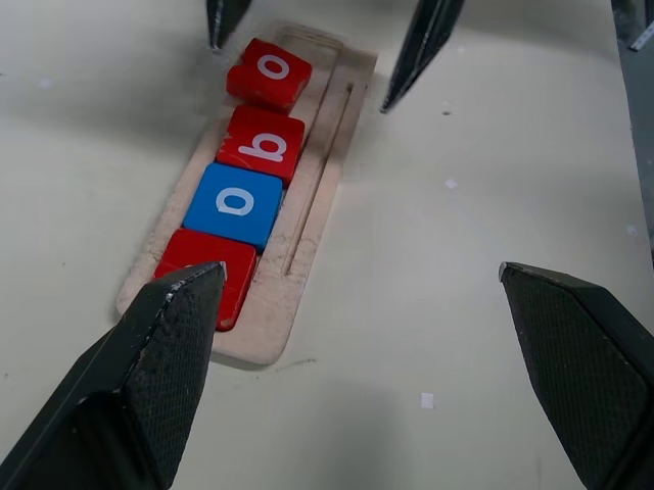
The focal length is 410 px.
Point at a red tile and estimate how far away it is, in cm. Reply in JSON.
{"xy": [262, 142], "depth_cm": 16.7}
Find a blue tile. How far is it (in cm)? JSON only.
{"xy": [235, 204], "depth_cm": 15.4}
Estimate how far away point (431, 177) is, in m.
0.181
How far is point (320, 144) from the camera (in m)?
0.177
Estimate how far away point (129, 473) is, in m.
0.061
